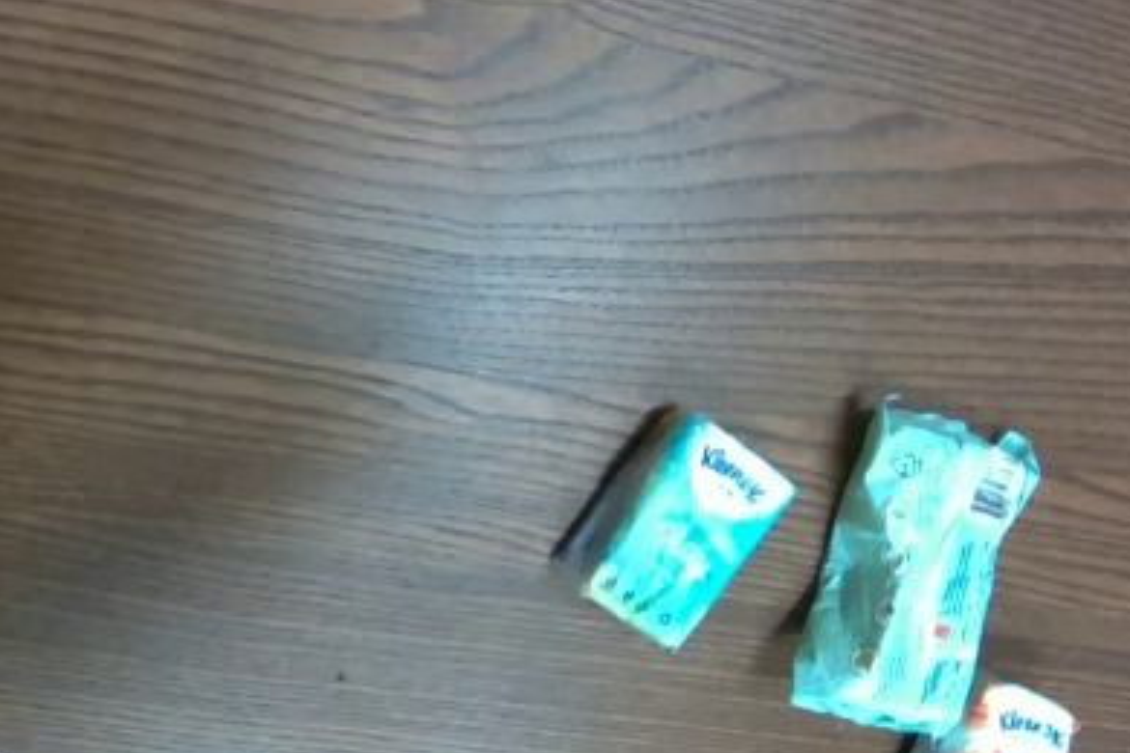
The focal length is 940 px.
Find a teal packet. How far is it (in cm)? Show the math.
Position in the image: (940, 488)
Edges: (868, 722), (961, 423)
Size in the image = √((961 − 868)² + (722 − 423)²) = 313 px
True size ≈ 11.5 cm
Distance from the camera = focal length × true size / size in the image = 940 × 11.5 / 313 = 34.5 cm
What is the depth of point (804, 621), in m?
0.373
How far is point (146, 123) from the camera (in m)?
0.301
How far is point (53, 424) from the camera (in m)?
0.313
